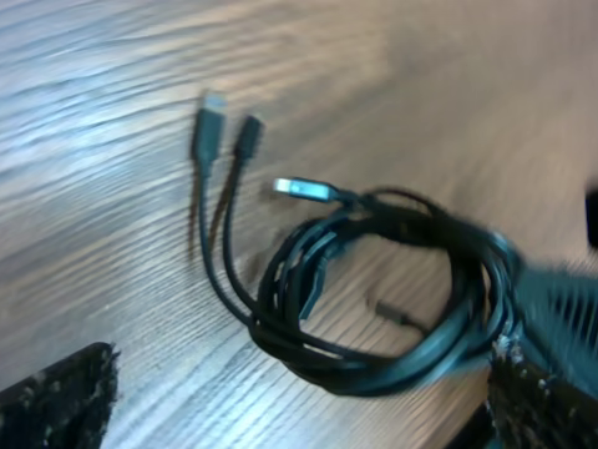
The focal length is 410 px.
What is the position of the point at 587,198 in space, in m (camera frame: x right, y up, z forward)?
(0.162, 0.014, 0.221)

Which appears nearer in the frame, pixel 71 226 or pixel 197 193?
pixel 71 226

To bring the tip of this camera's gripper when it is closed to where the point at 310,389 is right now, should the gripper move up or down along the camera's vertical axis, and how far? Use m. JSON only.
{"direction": "down", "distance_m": 0.077}

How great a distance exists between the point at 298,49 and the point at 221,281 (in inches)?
5.94

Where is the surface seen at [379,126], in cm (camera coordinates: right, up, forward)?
(5.8, 7.0, 28.8)

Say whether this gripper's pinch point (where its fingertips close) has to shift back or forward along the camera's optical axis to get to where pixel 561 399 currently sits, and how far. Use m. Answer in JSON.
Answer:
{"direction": "back", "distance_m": 0.027}

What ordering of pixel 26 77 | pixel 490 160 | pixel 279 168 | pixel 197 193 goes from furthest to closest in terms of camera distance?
pixel 490 160 → pixel 279 168 → pixel 197 193 → pixel 26 77

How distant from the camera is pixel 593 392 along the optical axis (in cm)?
14.7

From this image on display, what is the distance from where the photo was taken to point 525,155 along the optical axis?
37.6 centimetres

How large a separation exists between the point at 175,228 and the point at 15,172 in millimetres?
76

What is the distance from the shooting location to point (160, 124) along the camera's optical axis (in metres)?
0.22

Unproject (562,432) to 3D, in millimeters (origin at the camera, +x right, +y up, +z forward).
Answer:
(46, -36, 68)

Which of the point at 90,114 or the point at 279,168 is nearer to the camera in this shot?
the point at 90,114

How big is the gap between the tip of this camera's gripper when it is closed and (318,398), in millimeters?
198

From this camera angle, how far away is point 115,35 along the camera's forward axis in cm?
20.4

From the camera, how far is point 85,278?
0.20 metres

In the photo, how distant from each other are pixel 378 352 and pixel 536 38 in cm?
33.0

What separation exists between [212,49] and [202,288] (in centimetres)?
13.5

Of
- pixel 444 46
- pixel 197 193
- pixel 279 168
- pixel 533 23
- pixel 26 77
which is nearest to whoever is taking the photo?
pixel 26 77

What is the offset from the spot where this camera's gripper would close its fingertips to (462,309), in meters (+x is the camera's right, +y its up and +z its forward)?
(0.062, 0.001, 0.060)

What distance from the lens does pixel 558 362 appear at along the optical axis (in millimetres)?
150

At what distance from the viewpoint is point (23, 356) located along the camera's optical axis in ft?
0.62

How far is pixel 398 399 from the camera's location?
0.31m

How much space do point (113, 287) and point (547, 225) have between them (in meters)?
0.40

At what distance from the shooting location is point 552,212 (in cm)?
40.4

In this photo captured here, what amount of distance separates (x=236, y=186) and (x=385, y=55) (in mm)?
150

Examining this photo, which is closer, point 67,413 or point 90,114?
point 67,413
